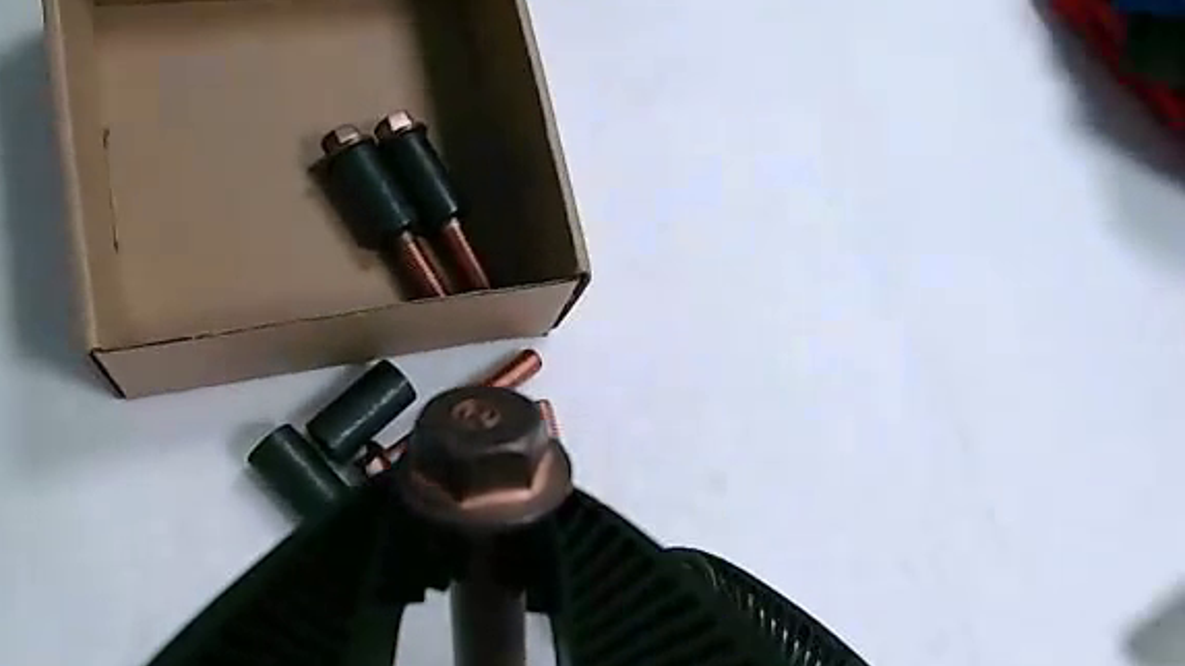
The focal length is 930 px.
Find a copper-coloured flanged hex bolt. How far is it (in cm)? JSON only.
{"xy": [484, 468], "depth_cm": 11.7}
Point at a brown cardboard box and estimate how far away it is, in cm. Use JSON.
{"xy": [222, 27], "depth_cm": 37.8}
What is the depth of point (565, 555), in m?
0.112
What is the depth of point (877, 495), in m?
0.362
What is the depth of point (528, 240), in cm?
35.5
